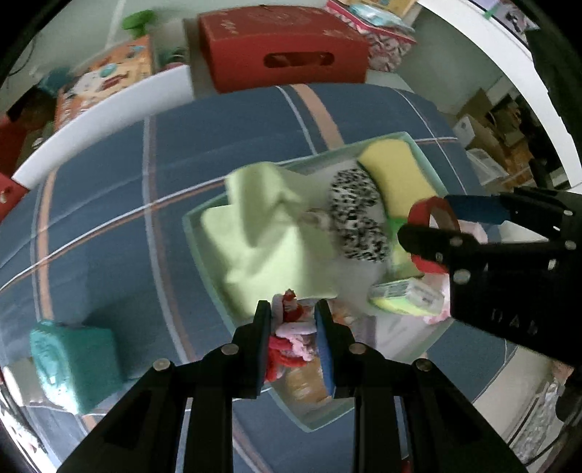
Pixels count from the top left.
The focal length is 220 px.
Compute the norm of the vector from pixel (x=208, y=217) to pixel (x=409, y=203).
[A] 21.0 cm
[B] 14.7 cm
[A] 21.0 cm
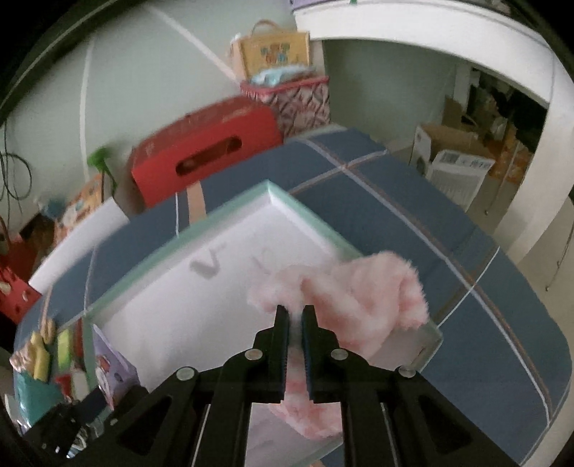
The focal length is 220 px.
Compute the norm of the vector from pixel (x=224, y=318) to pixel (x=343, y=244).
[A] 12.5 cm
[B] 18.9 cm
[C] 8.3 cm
[A] 12.5 cm
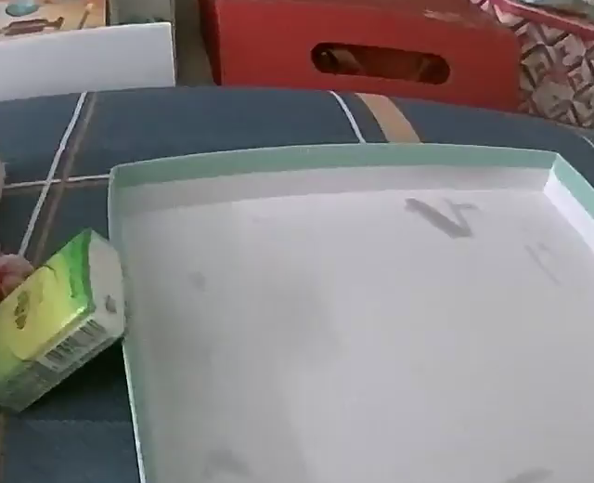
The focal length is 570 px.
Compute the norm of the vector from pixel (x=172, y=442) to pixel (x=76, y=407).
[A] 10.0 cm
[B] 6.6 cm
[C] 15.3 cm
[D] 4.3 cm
[D] 4.3 cm
